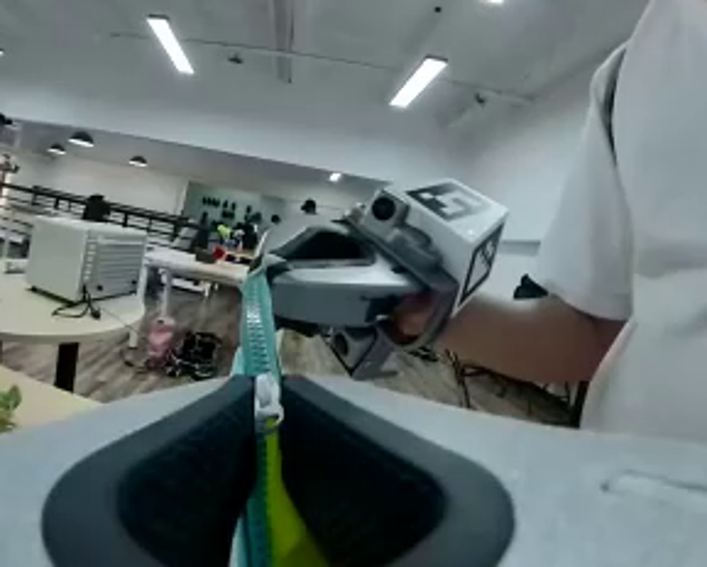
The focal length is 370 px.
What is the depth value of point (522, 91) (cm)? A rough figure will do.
I'd say 411 cm.
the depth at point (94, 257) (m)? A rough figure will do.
Point (94, 257) sits about 1.06 m away.
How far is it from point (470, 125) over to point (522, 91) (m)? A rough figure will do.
Roughly 1.16 m.
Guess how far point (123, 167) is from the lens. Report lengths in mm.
The camera is 4497 mm from point (123, 167).
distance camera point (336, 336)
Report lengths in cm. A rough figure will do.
It's about 29 cm away.
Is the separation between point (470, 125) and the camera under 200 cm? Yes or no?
no
